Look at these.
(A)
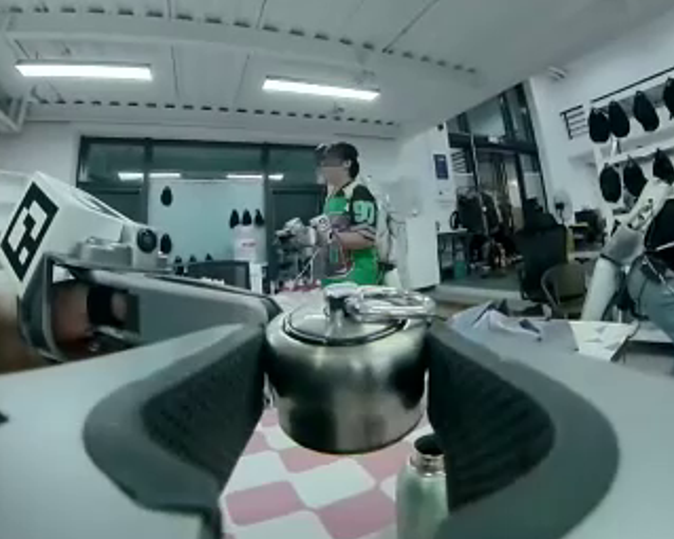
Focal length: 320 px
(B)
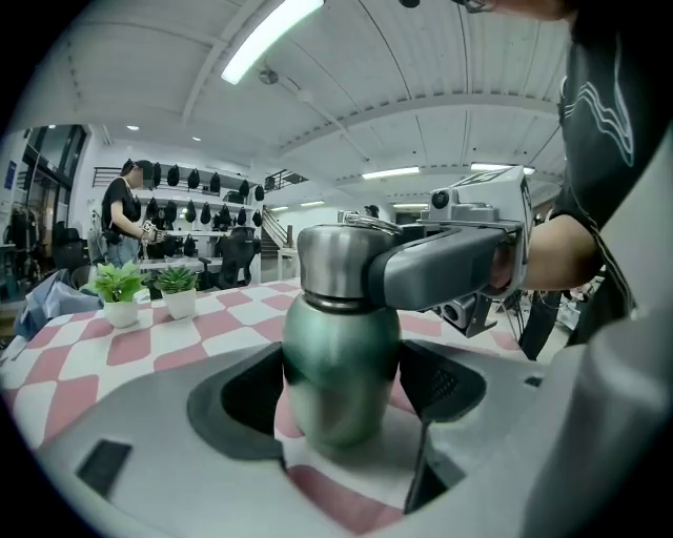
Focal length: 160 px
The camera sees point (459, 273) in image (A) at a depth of 4.85 meters.
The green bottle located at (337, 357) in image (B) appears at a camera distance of 0.07 meters.
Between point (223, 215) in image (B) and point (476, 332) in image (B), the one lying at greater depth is point (223, 215) in image (B).
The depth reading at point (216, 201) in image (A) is 4.09 meters.
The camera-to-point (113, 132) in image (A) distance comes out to 3.38 meters.
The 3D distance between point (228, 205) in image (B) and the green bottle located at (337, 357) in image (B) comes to 2.46 meters.
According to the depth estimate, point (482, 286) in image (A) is 4.04 meters from the camera.
